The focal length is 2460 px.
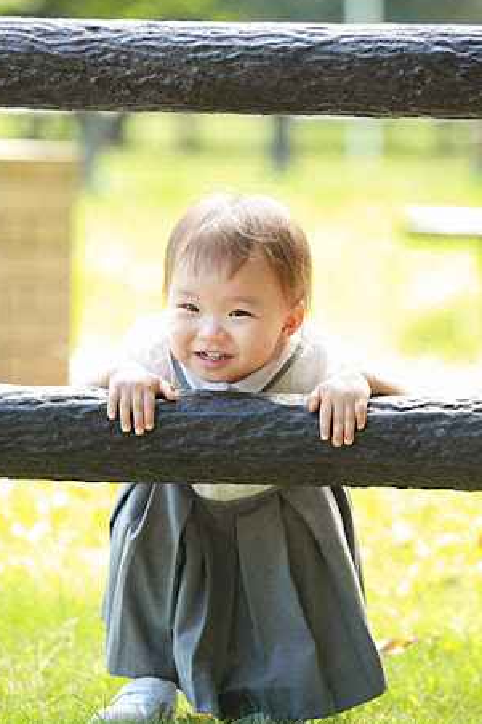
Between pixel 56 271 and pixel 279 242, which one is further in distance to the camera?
pixel 56 271

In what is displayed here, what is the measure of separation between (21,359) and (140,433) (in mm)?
6308

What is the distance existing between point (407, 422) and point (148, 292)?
10900mm

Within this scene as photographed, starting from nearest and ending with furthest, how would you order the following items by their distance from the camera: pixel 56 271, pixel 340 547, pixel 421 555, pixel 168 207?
pixel 340 547 → pixel 421 555 → pixel 56 271 → pixel 168 207

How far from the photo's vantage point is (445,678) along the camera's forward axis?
527 cm

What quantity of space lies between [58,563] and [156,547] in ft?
6.31

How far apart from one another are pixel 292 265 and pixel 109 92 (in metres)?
0.65

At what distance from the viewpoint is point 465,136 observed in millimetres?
52969

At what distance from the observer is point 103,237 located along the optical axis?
1917 cm

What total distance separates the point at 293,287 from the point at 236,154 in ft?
134

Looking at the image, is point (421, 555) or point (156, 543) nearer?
point (156, 543)

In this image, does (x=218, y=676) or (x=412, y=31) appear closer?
(x=412, y=31)

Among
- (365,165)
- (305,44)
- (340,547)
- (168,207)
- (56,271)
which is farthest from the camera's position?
(365,165)

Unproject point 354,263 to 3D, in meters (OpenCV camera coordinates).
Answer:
(0.77, -0.67, 16.67)

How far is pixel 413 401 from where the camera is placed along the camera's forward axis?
401cm

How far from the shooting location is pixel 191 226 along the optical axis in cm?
440

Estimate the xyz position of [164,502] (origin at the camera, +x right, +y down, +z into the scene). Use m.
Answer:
(-0.15, 0.26, 4.66)

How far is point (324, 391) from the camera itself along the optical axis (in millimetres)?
3918

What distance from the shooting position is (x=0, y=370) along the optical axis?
1022cm

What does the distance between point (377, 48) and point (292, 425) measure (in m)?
0.62

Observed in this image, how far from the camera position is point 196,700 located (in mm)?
4541

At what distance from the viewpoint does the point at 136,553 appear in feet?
15.3

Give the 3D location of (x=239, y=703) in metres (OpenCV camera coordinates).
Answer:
(0.00, 0.65, 4.71)
